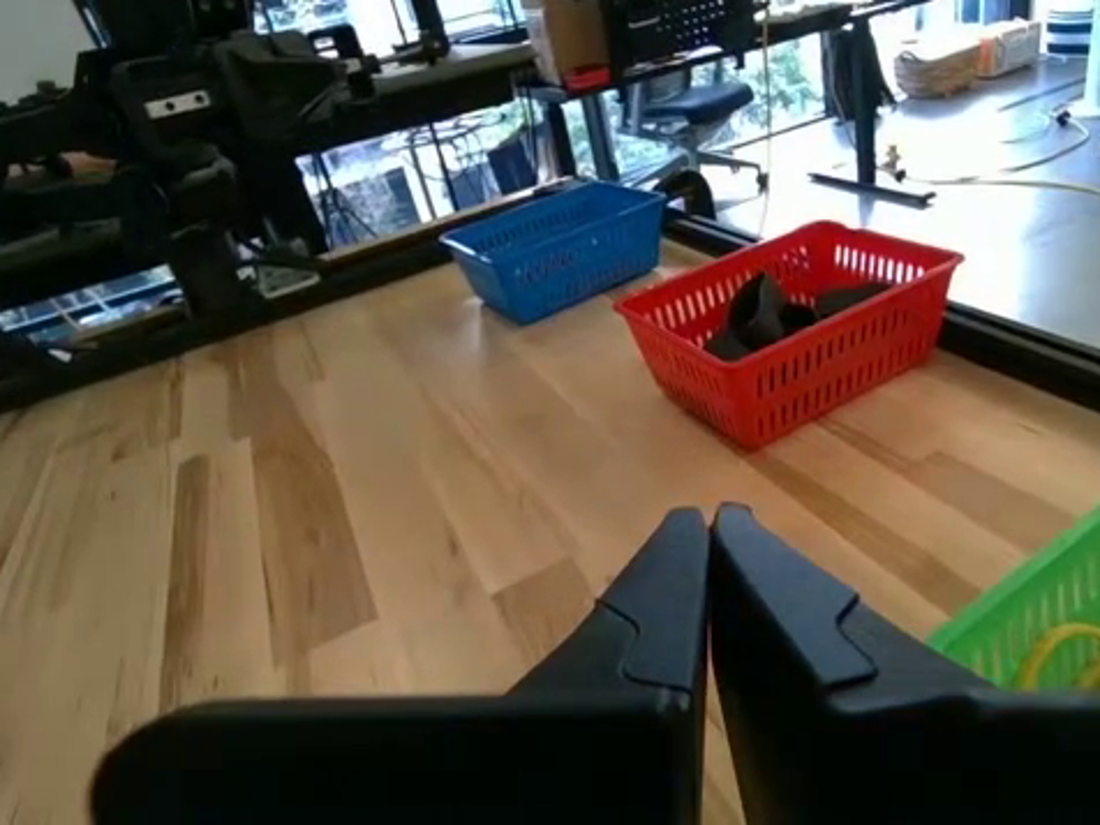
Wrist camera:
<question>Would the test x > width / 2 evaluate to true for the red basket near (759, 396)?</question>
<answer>yes</answer>
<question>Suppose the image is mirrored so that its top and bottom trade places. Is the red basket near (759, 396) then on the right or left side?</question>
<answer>right</answer>
